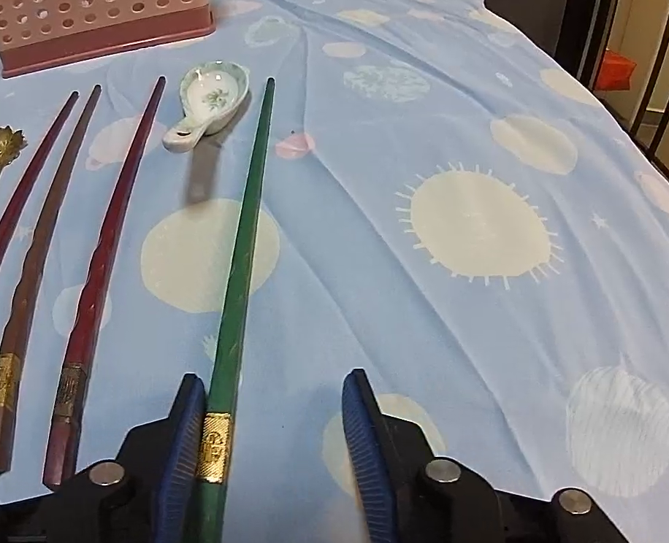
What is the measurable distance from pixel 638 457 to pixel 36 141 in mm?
311

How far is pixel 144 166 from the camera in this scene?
0.625 ft

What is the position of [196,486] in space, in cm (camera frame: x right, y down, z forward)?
(-3.4, 5.6, 10.4)

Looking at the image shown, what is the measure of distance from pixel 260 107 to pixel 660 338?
0.219m

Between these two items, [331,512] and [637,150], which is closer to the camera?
[331,512]

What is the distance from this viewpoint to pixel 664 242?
0.604ft

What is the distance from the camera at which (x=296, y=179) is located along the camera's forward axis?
188 millimetres

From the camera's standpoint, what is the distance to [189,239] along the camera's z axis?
0.533 ft

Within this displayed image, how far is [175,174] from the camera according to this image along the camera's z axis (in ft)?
0.615

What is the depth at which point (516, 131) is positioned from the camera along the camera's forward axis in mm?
230

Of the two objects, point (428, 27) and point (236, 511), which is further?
point (428, 27)

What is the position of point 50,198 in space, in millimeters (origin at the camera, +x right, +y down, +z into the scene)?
(-126, -33, 173)

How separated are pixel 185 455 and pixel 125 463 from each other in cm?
1.5

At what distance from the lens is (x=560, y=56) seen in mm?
928

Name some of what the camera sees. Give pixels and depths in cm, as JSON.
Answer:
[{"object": "lone green chopstick", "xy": [243, 252], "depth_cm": 16.0}]

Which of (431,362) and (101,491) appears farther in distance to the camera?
(431,362)

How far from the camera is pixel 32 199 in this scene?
0.570 ft

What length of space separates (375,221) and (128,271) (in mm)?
94
